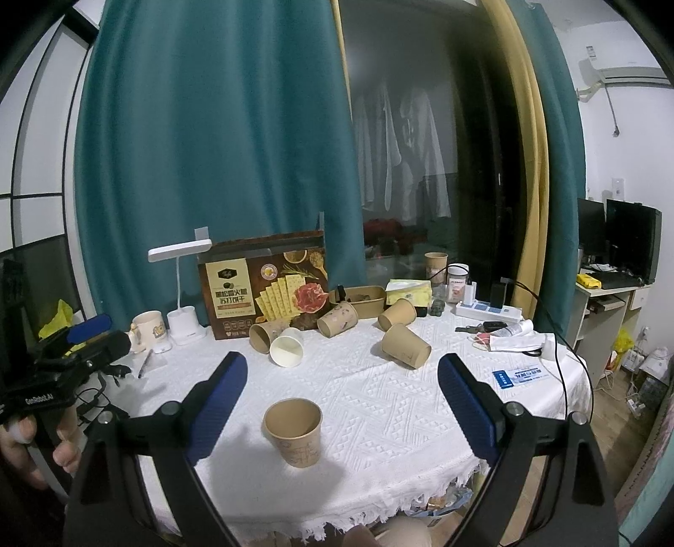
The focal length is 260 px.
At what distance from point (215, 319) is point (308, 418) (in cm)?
43.5

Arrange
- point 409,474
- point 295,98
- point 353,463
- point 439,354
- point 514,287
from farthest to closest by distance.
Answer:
1. point 514,287
2. point 295,98
3. point 439,354
4. point 353,463
5. point 409,474

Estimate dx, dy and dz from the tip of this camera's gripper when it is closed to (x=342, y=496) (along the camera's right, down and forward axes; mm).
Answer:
(1, 229, 107)

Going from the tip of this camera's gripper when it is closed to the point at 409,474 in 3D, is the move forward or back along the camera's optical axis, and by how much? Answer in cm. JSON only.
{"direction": "forward", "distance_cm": 12.9}

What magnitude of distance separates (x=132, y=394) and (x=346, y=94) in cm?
89.8

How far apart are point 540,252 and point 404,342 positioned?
842 millimetres

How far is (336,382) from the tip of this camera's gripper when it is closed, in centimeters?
37.3

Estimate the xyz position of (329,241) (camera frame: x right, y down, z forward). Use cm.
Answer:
(-3.3, -11.4, 73.3)

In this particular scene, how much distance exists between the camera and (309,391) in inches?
17.51

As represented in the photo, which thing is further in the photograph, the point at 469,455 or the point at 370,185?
the point at 370,185

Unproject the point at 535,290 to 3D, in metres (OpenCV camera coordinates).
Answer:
(0.859, 0.041, 0.900)

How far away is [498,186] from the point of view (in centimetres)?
97.7

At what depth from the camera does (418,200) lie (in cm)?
145.8

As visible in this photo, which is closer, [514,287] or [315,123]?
[315,123]

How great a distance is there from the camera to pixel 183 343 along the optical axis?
0.60m

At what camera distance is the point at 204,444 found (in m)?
0.06

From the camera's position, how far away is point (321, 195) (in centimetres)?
68.9

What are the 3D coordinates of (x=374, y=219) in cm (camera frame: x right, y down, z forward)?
(17.9, -32.9, 134.1)

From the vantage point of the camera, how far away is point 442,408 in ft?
1.20

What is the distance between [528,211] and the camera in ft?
2.67

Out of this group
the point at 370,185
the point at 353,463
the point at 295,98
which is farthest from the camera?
the point at 370,185

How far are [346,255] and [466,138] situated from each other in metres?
1.00

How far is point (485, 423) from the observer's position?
6.4 centimetres

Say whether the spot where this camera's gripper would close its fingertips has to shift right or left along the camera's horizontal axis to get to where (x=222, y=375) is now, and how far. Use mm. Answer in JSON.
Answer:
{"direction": "left", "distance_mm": 48}

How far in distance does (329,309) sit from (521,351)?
493 millimetres

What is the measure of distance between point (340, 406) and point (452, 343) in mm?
300

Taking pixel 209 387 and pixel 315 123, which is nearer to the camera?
pixel 209 387
